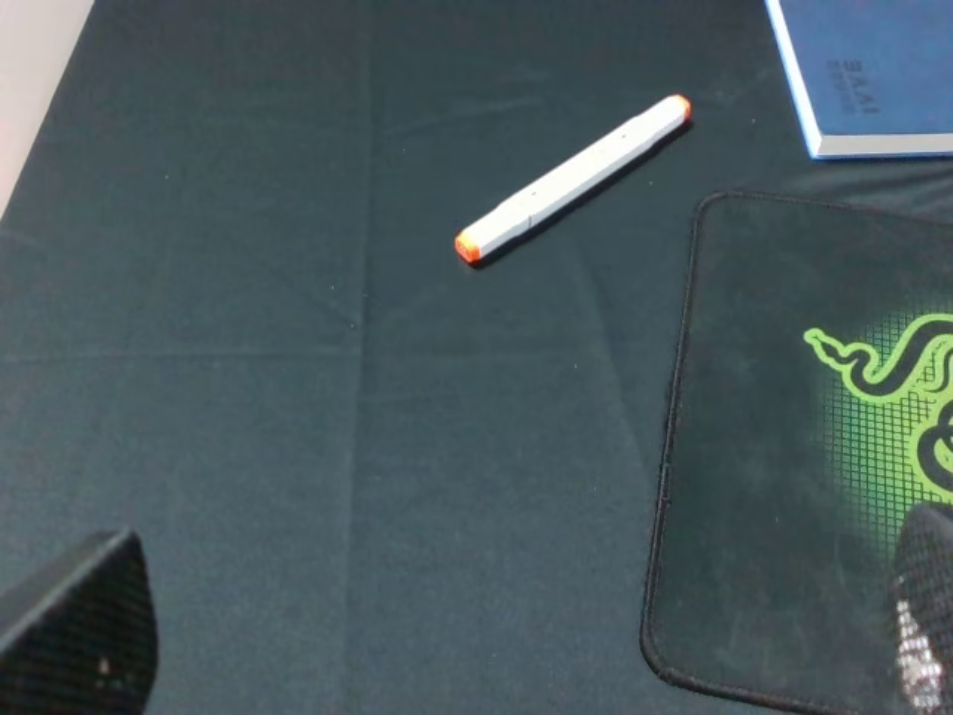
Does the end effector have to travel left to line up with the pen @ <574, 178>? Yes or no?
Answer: No.
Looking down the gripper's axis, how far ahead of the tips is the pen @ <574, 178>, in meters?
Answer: 0.346m in the pointing direction.
